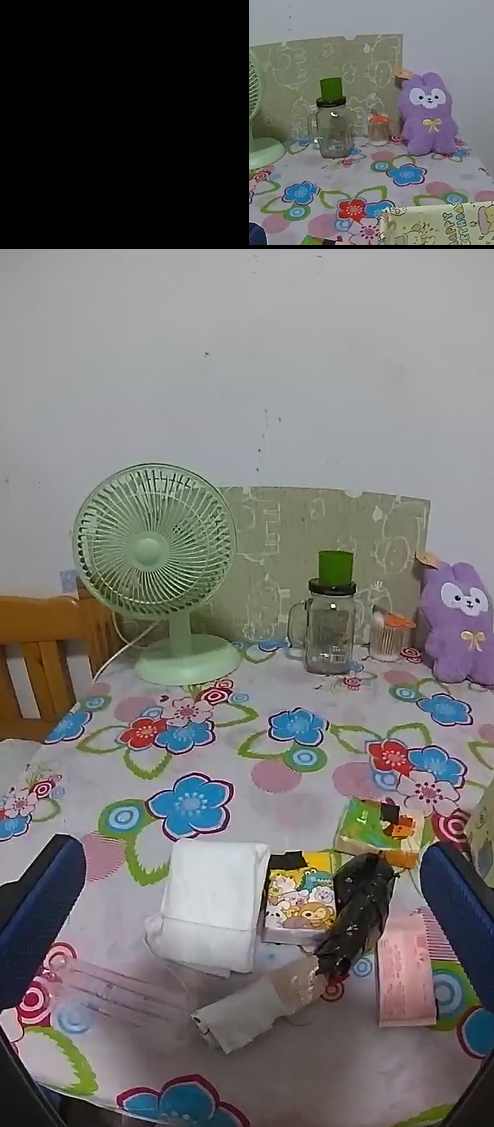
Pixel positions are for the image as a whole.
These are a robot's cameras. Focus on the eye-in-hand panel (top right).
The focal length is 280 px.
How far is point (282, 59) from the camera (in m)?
0.722
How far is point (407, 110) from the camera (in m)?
0.693
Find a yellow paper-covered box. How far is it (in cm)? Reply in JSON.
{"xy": [455, 229], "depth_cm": 32.1}
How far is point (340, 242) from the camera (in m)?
0.378
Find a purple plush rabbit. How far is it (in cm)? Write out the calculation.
Position in the image: (428, 117)
Edge pixels: (403, 118), (452, 112)
Apparent size = √((452 - 403)² + (118 - 112)²) = 49 px
Physical size ≈ 12.5 cm
Depth = focal length · physical size / apparent size = 280 · 12.5 / 49 = 71.4 cm
